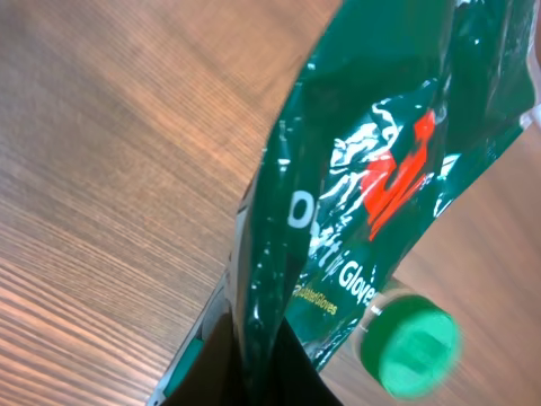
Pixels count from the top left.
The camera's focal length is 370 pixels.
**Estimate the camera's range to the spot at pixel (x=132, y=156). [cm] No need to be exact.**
22cm

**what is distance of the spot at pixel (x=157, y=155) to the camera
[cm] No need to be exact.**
23cm

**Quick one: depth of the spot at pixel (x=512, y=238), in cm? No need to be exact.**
37cm

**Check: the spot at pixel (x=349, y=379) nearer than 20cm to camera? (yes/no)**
No

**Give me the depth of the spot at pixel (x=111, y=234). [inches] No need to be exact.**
9in

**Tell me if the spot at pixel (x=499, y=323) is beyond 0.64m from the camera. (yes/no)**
No

